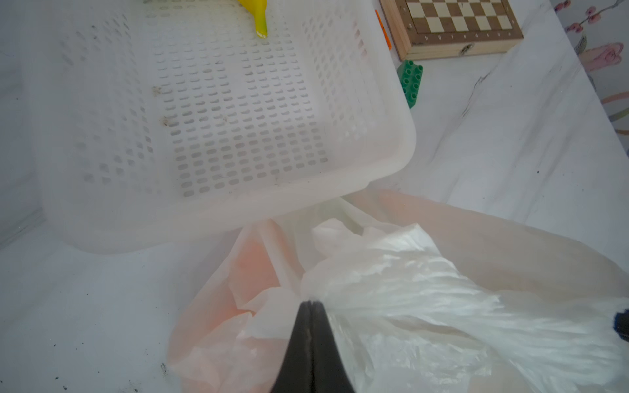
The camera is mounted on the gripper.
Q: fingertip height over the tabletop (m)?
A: About 0.161 m.
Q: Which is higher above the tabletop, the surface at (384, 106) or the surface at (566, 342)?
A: The surface at (566, 342).
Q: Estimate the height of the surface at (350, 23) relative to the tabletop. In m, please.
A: About 0.095 m.
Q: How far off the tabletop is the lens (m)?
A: About 0.262 m.
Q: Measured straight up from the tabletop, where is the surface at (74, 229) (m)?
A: About 0.104 m.
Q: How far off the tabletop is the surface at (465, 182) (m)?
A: About 0.000 m.
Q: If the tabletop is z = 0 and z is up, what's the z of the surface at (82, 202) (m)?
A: About 0.100 m.
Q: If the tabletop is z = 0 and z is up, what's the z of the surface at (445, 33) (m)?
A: About 0.031 m.
